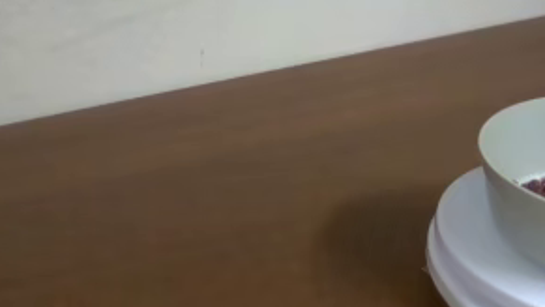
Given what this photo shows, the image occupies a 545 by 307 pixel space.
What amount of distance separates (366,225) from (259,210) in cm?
7.3

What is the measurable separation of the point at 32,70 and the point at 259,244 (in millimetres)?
318

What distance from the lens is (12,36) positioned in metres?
0.55

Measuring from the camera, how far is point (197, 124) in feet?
1.83

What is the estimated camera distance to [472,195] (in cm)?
36.3

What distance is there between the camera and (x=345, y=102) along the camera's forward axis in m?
0.57

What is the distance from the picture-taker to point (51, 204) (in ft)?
1.49

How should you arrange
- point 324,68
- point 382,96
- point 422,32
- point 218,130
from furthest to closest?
point 422,32
point 324,68
point 382,96
point 218,130

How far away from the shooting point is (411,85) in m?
0.60

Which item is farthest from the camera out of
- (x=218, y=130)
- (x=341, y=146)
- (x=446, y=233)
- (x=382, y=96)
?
(x=382, y=96)

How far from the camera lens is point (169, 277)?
373 millimetres

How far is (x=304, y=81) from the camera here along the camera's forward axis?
0.62m

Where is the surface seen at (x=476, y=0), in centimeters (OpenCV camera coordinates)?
(21.3, -16.2, 69.2)

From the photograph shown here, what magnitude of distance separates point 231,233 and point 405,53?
0.34 m

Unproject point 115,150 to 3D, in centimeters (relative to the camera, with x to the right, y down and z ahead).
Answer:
(-13.8, -0.2, 52.0)

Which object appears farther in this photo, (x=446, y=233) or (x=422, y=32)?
(x=422, y=32)

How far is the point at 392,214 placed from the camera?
420mm

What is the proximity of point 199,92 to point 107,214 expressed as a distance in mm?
215

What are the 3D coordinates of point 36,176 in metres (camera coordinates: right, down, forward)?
(-0.198, 0.020, 0.489)

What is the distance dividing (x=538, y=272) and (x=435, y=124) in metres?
0.24

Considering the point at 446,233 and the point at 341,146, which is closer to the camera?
the point at 446,233

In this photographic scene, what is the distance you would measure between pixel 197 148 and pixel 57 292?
18.9cm

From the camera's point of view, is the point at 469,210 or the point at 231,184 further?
the point at 231,184
